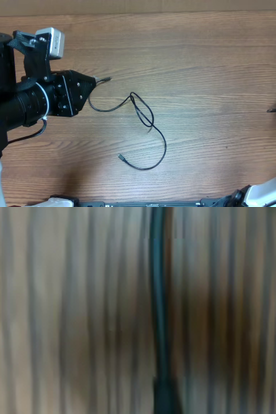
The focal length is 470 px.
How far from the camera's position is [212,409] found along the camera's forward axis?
14.8cm

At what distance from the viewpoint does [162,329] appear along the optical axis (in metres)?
0.145

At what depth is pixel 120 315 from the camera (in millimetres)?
148

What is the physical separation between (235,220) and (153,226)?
0.024 meters

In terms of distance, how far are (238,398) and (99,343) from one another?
0.155 feet

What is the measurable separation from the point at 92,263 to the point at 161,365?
1.52 inches

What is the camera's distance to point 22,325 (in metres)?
0.158

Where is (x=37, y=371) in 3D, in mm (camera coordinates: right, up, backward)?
(-34, -21, -161)

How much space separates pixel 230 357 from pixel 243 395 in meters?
0.013

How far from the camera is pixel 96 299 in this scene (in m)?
0.149

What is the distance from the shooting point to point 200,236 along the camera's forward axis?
0.443 ft

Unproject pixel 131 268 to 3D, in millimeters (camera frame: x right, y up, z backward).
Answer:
(-2, 13, -143)

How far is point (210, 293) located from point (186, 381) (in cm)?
3.0

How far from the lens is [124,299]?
0.146 meters

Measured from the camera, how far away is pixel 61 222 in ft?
0.476

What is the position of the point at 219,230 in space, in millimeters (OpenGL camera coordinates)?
(23, 23, -133)

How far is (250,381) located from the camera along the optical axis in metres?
0.142
